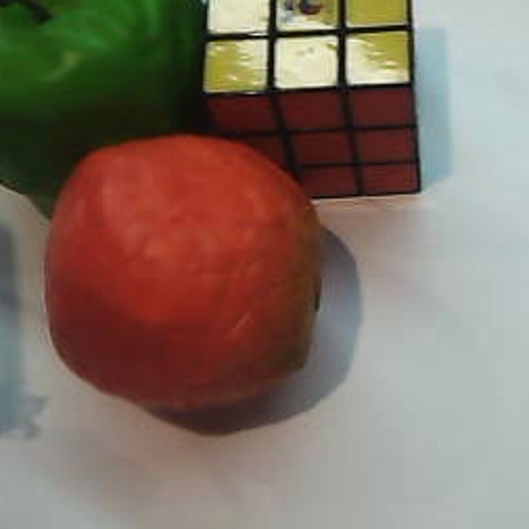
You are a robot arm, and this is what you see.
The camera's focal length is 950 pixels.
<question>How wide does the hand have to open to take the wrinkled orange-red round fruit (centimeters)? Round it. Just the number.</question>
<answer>7</answer>
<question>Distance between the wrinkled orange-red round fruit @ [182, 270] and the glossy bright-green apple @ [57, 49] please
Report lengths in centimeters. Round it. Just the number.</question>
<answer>7</answer>
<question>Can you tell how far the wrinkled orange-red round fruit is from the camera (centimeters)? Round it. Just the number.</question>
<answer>21</answer>
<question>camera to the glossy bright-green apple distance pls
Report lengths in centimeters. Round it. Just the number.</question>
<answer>24</answer>
